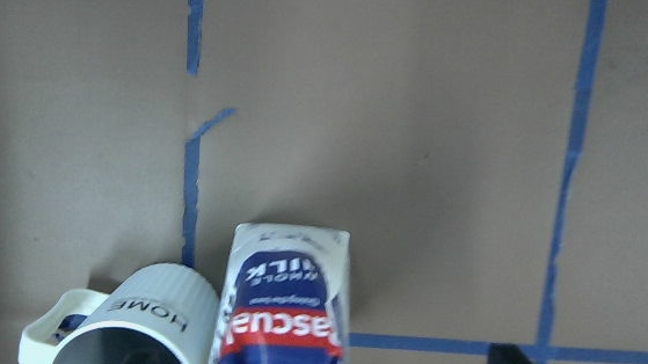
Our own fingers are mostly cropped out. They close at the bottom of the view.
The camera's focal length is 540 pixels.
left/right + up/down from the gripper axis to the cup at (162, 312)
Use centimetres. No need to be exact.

left 8, down 4

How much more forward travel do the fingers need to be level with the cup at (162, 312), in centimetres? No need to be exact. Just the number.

13

